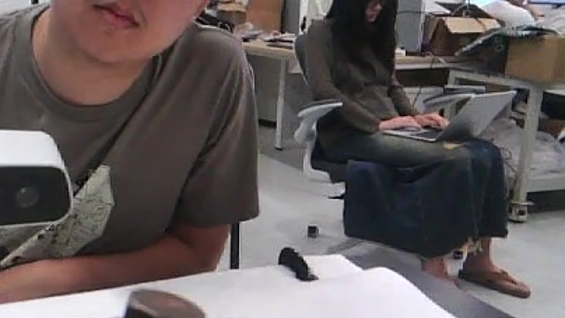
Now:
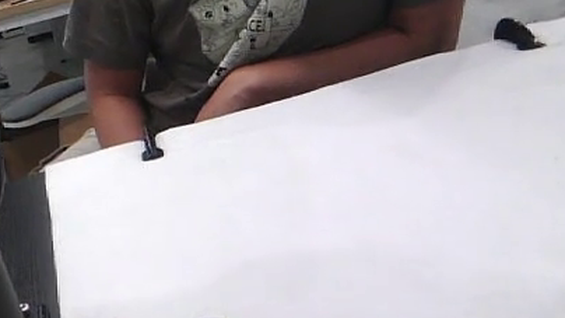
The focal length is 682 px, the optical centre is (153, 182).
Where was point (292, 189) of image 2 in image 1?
out of view
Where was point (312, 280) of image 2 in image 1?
out of view
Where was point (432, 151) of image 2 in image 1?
out of view
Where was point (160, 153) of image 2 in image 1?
out of view
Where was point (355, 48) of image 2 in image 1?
[148, 258]
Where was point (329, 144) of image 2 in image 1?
out of view
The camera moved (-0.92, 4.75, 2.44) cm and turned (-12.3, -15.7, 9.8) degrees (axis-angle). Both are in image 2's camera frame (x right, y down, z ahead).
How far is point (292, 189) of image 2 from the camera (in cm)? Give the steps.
In image 1: out of view, so can't triangulate
Depth by eye ~ 55.8 cm
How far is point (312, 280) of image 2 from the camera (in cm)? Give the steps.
In image 1: out of view, so can't triangulate
Depth by eye ~ 44.5 cm
